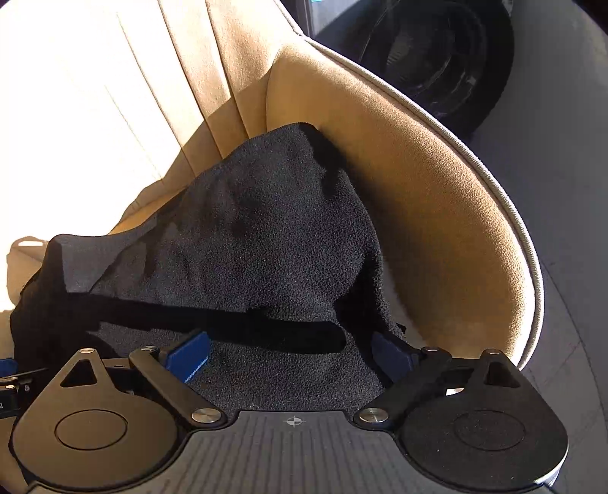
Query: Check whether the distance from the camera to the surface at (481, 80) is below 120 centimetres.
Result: yes
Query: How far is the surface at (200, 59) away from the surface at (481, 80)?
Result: About 68.8 centimetres apart.
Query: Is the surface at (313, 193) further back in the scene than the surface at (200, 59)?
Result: no
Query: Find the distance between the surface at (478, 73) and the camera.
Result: It's 48.3 centimetres away.
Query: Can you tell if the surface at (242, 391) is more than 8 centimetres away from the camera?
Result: yes
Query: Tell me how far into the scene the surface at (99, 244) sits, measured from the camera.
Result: Maybe 27.4 centimetres.
